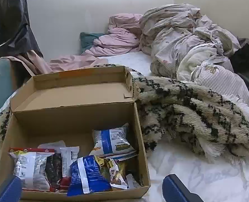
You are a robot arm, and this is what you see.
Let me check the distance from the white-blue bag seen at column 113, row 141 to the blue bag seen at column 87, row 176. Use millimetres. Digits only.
102
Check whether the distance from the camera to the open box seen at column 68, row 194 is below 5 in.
no
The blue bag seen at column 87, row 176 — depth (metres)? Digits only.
0.246
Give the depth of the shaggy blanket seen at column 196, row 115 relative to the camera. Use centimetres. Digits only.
39.2
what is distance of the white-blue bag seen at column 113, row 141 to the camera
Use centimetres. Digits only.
33.4
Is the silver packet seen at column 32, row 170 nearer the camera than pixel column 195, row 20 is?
yes
